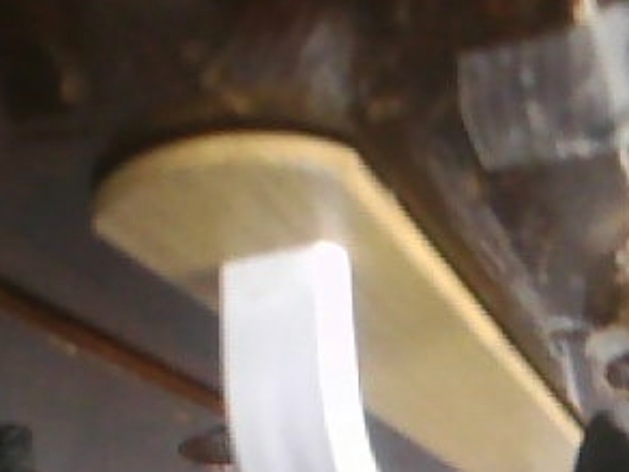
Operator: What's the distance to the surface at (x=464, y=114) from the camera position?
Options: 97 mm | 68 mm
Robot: 97 mm
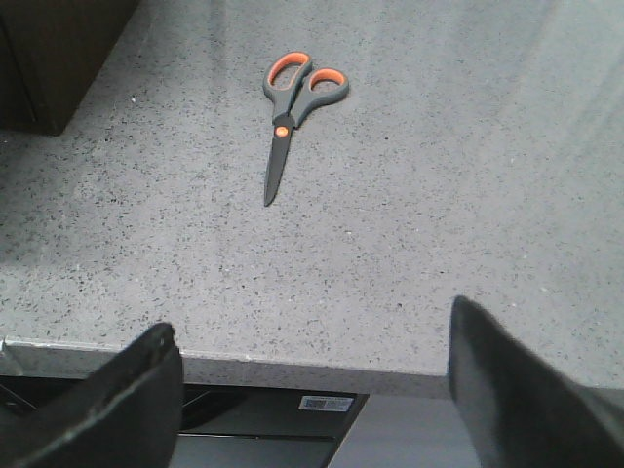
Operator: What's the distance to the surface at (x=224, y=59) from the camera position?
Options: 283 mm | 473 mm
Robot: 473 mm
